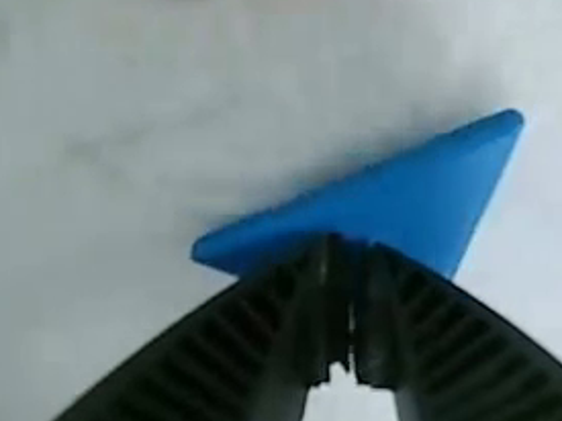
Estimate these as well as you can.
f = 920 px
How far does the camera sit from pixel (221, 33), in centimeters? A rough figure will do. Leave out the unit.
13
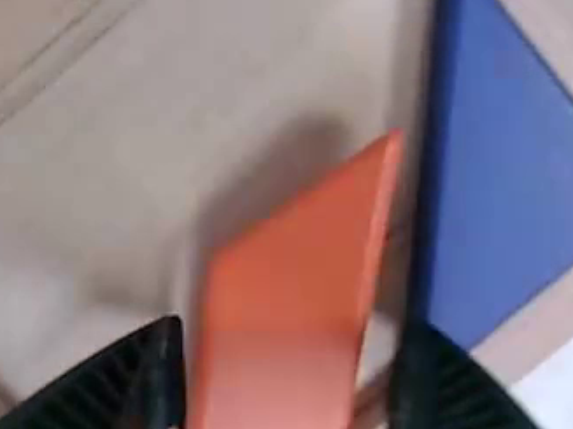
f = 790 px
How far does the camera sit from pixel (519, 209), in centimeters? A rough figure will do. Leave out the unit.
13
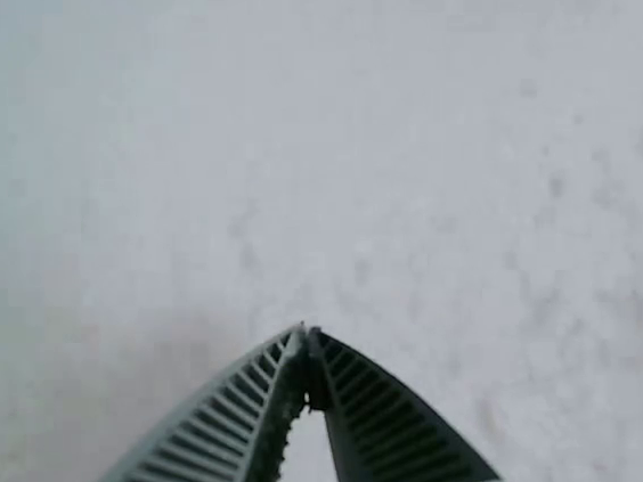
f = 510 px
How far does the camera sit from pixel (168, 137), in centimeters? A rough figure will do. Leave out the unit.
22
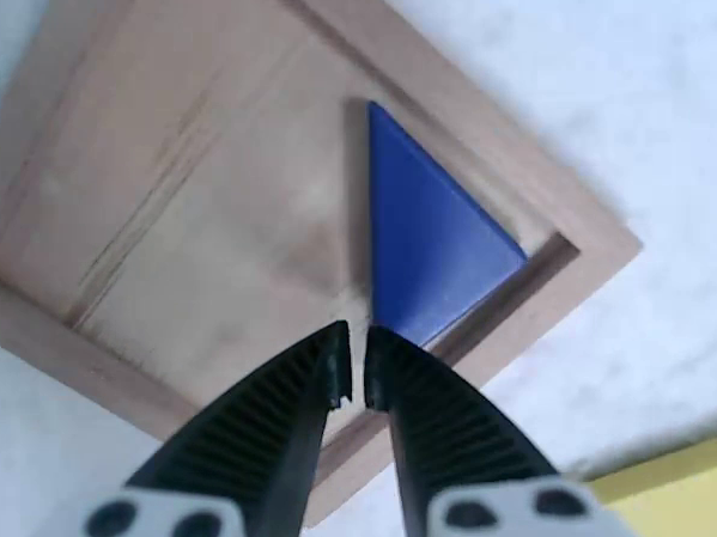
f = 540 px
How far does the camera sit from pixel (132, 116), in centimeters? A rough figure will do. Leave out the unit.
12
